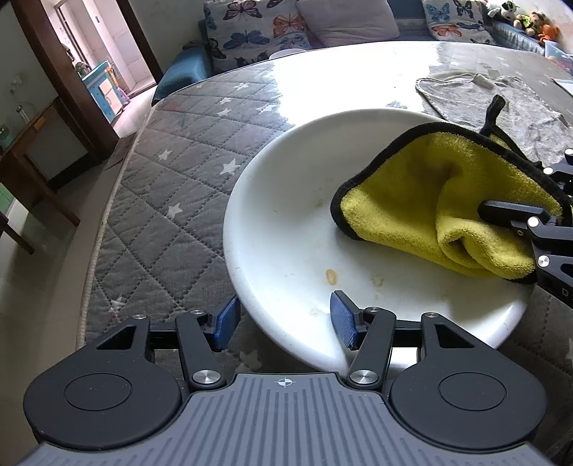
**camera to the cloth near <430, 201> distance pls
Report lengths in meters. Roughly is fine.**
around 0.17 m

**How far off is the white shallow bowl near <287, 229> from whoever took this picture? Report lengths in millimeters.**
around 204 mm

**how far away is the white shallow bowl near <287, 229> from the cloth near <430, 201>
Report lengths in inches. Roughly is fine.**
around 4 in

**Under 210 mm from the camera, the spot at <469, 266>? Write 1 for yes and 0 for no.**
1

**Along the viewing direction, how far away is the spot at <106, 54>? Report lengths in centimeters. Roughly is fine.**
around 241 cm

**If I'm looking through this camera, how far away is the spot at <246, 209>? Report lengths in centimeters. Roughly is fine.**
around 19 cm

